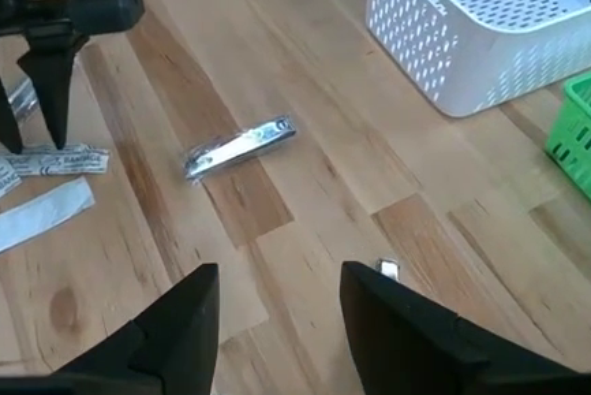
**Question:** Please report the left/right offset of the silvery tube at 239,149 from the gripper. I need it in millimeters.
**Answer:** left by 13

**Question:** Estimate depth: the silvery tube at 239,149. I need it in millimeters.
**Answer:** 305

